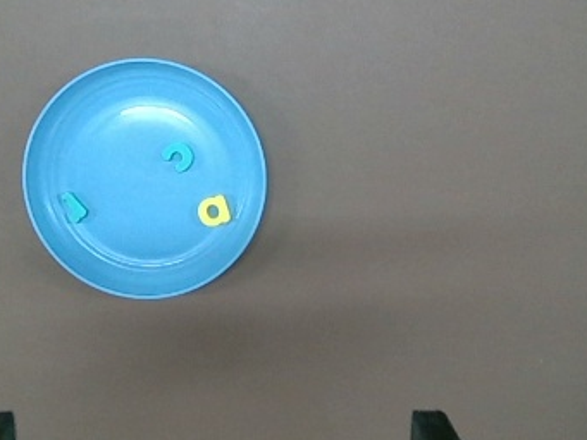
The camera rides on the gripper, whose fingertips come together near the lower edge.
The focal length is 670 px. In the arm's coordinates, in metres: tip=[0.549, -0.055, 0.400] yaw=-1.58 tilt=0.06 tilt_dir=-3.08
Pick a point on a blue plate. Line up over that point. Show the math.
Blue plate: pixel (98, 122)
Going straight down, the gripper lands at: (244, 178)
Gap right in the image: about -0.119 m
Gap up in the image: about 0.049 m
Image right, in the arm's axes = (cos(yaw), sin(yaw)) = (cos(-1.58), sin(-1.58)) = (-0.009, -1.000)
Image up, in the arm's axes = (-sin(yaw), cos(yaw)) = (1.000, -0.009)
Move = gap right * image right + gap up * image up = -0.119 * (-0.009, -1.000) + 0.049 * (1.000, -0.009) = (0.050, 0.119) m
Target = tip + move = (0.549, -0.055) + (0.050, 0.119) = (0.599, 0.064) m
Distance to move = sqrt(0.050^2 + 0.119^2) = 0.129 m
Lined up to begin with (within 0.02 m)? 0.129 >= 0.02, so no
